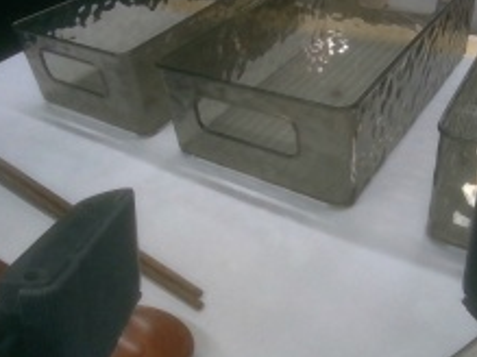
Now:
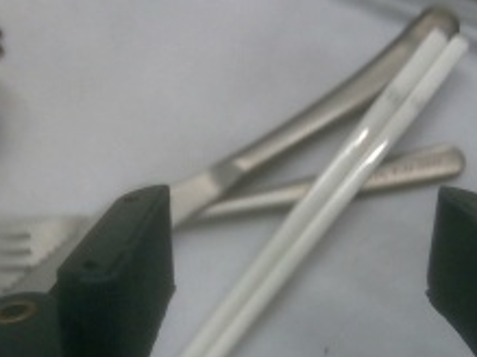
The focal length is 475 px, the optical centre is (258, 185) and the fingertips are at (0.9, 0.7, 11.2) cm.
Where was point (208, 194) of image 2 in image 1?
out of view
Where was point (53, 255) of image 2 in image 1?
out of view
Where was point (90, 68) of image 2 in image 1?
[268, 320]
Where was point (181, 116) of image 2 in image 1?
out of view
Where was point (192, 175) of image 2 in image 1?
out of view
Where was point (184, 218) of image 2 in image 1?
out of view
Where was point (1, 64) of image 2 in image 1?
[200, 315]
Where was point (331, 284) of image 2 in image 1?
out of view
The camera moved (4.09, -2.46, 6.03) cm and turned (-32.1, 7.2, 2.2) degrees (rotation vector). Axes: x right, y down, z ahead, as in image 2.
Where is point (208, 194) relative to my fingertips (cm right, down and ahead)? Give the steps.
Match in image 1: out of view, so can't triangulate
Estimated depth ≈ 16.4 cm
Right of the camera = (x − centre x) × depth / focal length = (208 − 258) × 16.4 / 475 = -1.7 cm
Down from the camera = (y − centre y) × depth / focal length = (194 − 185) × 16.4 / 475 = 0.3 cm
From the fingertips = (right, down, depth) − fingertips = (-1.7, 0.3, 16.4) − (0.9, 0.7, 11.2) = (-2.6, -0.4, 5.2) cm
If I closed now, would that point be between the fingertips? no
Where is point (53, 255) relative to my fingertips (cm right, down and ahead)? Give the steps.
Match in image 1: out of view, so can't triangulate
Estimated depth ≈ 16.0 cm
Right of the camera = (x − centre x) × depth / focal length = (53 − 258) × 16.0 / 475 = -6.9 cm
Down from the camera = (y − centre y) × depth / focal length = (255 − 185) × 16.0 / 475 = 2.4 cm
From the fingertips = (right, down, depth) − fingertips = (-6.9, 2.4, 16.0) − (0.9, 0.7, 11.2) = (-7.8, 1.7, 4.8) cm
If I closed now, would that point be between the fingertips? no
